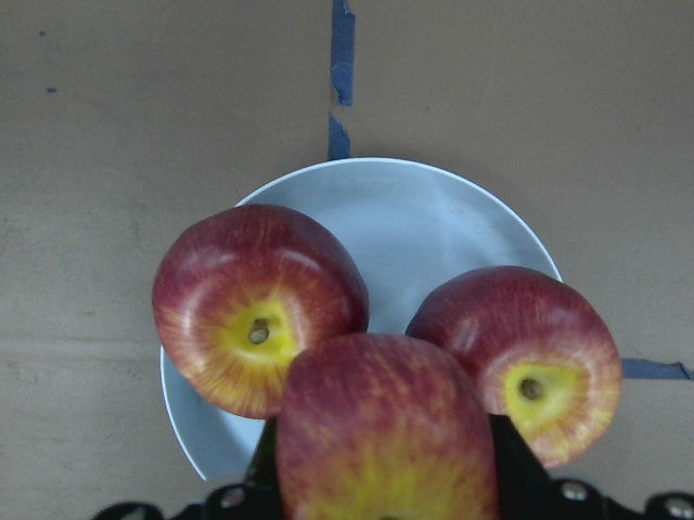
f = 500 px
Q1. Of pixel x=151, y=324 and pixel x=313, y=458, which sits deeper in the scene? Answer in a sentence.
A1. That would be pixel x=151, y=324.

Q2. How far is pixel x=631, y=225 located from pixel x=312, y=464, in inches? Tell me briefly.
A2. roughly 7.7 inches

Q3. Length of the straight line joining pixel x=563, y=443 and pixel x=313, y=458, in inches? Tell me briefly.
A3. Best guess: 4.0 inches.

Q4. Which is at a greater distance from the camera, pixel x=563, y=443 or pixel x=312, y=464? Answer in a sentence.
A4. Pixel x=563, y=443 is the more distant one.

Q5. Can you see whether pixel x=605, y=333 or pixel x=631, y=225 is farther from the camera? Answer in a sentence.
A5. That's pixel x=631, y=225.

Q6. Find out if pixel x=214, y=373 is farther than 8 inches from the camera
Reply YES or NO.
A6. NO

